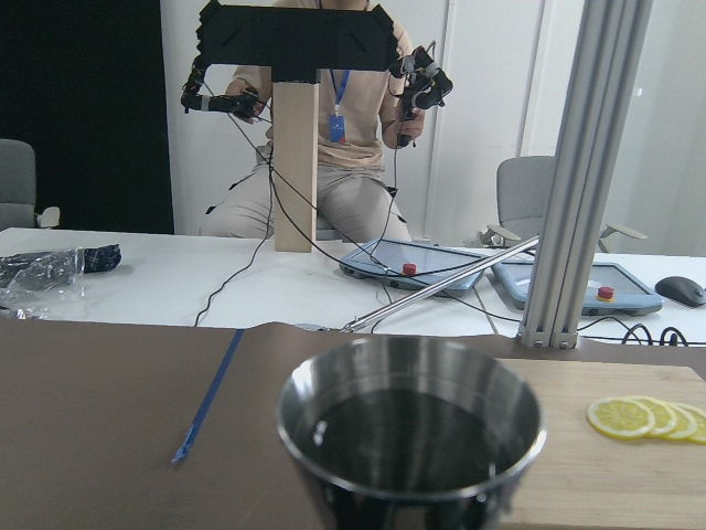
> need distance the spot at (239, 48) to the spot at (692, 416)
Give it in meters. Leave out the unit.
1.050
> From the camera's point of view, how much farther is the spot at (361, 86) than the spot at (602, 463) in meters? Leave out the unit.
1.164
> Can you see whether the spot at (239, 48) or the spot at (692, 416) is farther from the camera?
spot at (239, 48)
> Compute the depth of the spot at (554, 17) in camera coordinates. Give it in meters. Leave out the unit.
2.282
